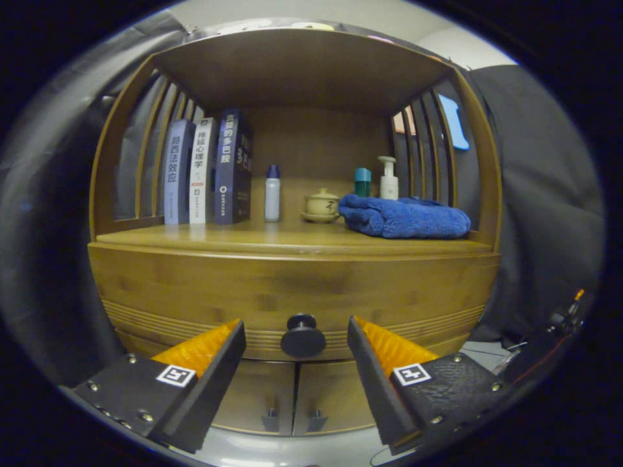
How do pixel column 160, row 123 and pixel column 232, row 326 compare, which is closer to the camera?
Answer:
Pixel column 232, row 326.
What depth would a depth sensor at the camera report for the small bottle at column 272, row 193? Report lengths in inches. Don't use digits.
Answer:
Seventeen inches.
What's the distance to the lidded pot at column 322, row 205 from the camera position? Report lengths in inches. Don't use digits.
Answer:
Seventeen inches.
